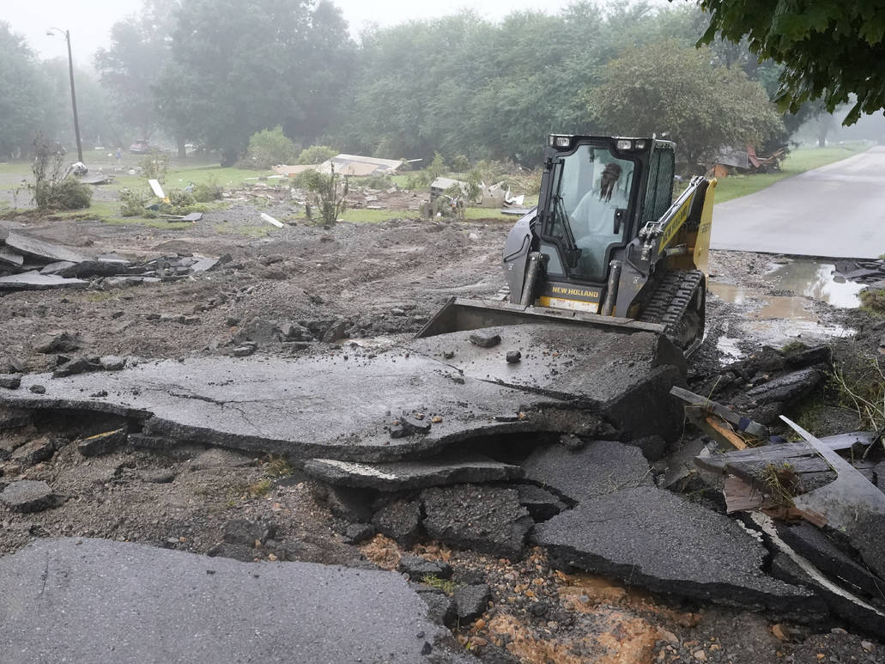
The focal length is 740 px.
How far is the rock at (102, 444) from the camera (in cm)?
584.4
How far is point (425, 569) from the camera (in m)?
4.559
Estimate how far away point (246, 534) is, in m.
4.793
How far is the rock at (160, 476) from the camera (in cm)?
551.2
